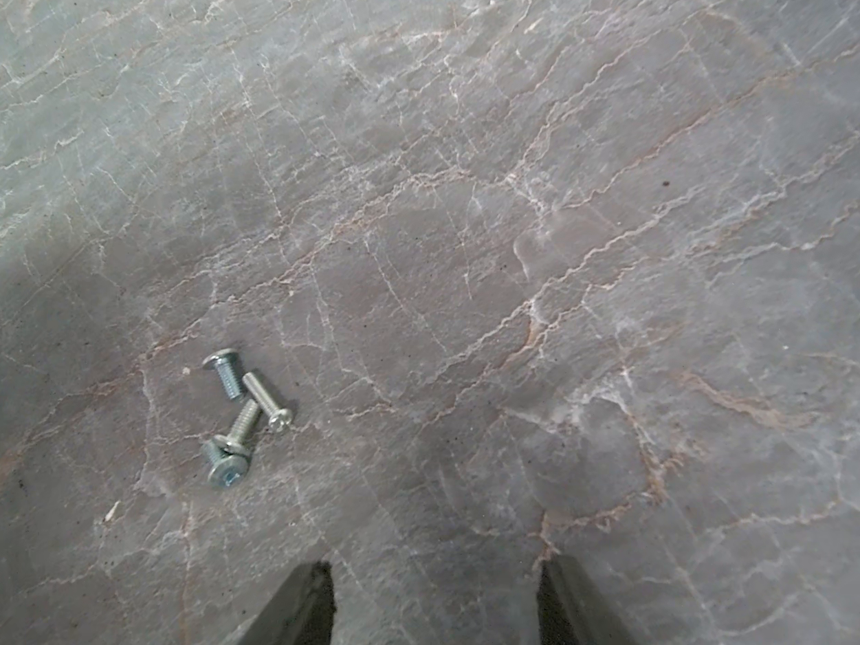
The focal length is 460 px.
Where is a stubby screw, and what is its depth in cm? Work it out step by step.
Location: (281, 418)
Edges: (252, 372), (285, 427)
Apparent size = √((285 − 252)² + (427 − 372)²) = 64 px
True size ≈ 2.2 cm
Distance from the camera = focal length × true size / apparent size = 460 × 2.2 / 64 = 15.8 cm
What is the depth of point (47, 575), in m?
0.151
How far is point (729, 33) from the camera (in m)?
0.156
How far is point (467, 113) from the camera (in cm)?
17.1
